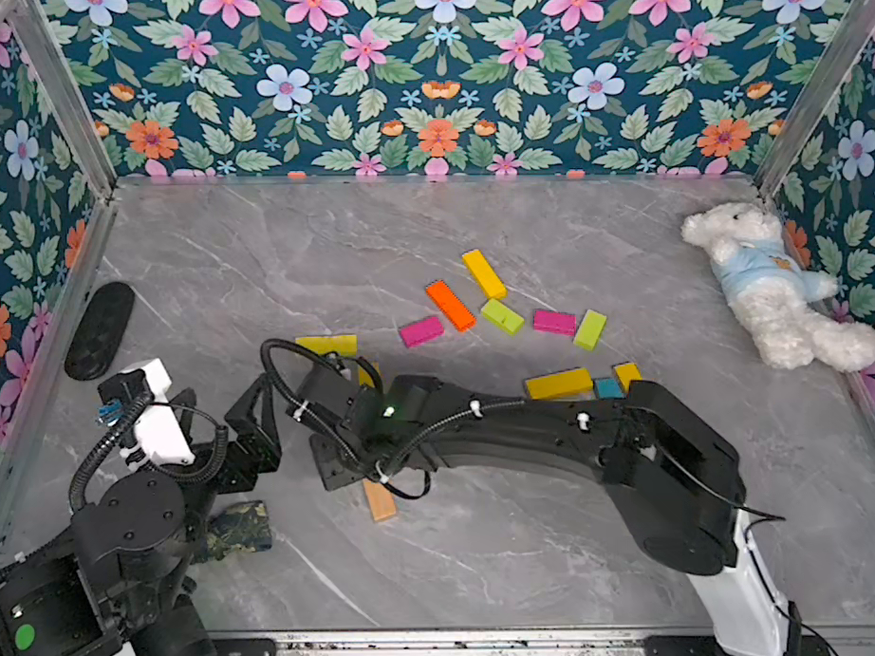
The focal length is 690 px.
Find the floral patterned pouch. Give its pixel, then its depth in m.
(251, 527), 0.834 m
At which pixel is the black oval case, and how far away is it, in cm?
(102, 325), 100.8 cm
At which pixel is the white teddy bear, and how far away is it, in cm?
(753, 260), 99.2 cm
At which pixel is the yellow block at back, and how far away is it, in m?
(481, 270), 1.095 m
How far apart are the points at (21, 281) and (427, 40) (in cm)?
70.7
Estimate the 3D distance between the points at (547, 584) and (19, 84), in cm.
98.7
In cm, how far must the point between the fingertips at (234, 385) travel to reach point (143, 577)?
21.1
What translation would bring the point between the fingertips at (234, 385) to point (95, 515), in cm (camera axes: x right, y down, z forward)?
-4.5, 4.5, -20.6
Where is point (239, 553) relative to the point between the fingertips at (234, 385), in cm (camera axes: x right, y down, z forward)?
-3.1, 23.2, 15.3
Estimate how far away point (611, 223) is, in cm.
116.7
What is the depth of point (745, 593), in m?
0.57
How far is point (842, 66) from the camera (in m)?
1.05
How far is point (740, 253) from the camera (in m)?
0.99
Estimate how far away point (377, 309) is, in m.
1.06
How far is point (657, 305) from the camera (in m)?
1.07
